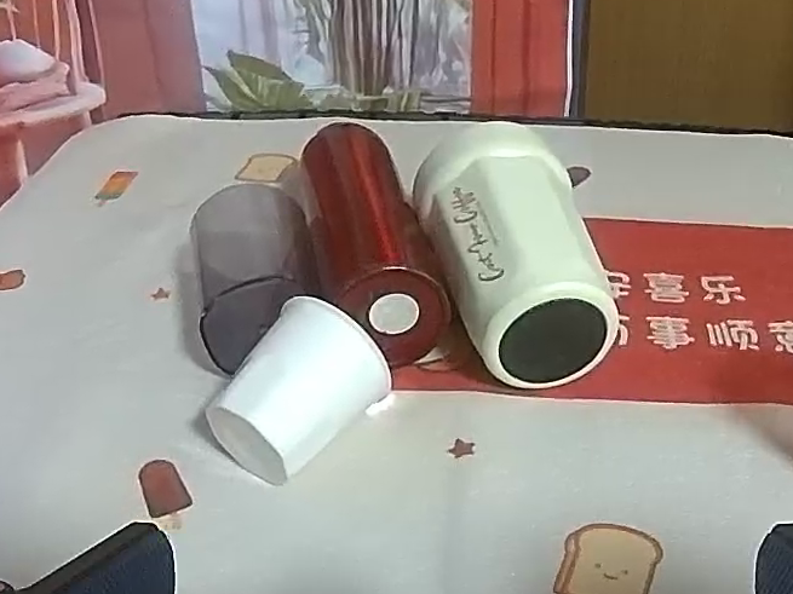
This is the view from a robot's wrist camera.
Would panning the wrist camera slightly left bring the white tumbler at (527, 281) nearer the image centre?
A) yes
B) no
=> B) no
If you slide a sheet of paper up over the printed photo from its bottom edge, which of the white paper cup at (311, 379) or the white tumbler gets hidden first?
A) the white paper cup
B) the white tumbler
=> A) the white paper cup
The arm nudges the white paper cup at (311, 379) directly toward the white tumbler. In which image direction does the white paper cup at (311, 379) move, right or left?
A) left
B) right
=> B) right
